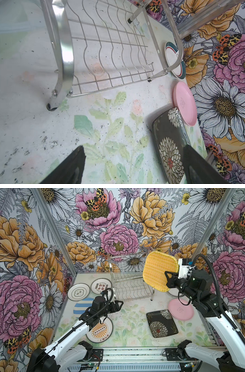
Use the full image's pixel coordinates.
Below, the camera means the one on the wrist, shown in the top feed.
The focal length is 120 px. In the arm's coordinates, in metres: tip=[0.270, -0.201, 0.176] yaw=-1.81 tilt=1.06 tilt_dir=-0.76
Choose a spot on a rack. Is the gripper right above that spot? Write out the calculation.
Rack: at (107, 49)
Where the gripper would land: (72, 144)
Error right in the image ≈ 0.050 m
Error up in the image ≈ 0.231 m
Image right, in the arm's axes = (cos(yaw), sin(yaw)) = (cos(-1.81), sin(-1.81)) = (-0.237, -0.972)
Image up, in the arm's axes = (-sin(yaw), cos(yaw)) = (0.972, -0.237)
Move = error right * image right + error up * image up = 0.050 * (-0.237, -0.972) + 0.231 * (0.972, -0.237) = (0.213, -0.103) m
New position = tip + move = (0.270, -0.201) + (0.213, -0.103) = (0.483, -0.304) m
Distance to move = sqrt(0.213^2 + (-0.103)^2) = 0.237 m
Lined up (within 0.02 m)? 0.237 >= 0.02, so no
